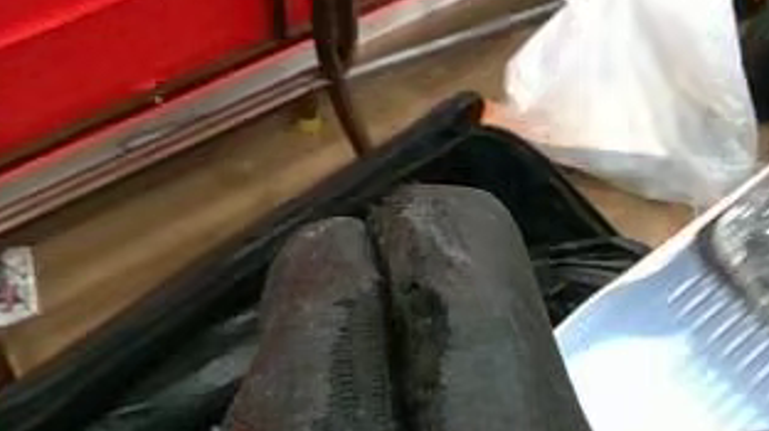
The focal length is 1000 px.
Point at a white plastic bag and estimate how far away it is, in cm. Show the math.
Location: (627, 89)
Endpoints: (514, 56), (733, 19)
Apparent span = sqrt((733 - 514)^2 + (56 - 19)^2) = 222 px
Real span: about 21.7 cm
Depth = focal length * real span / apparent span = 1000 * 21.7 / 222 = 97.7 cm
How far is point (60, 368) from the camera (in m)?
0.618
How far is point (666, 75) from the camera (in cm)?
102.4
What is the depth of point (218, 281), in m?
0.662
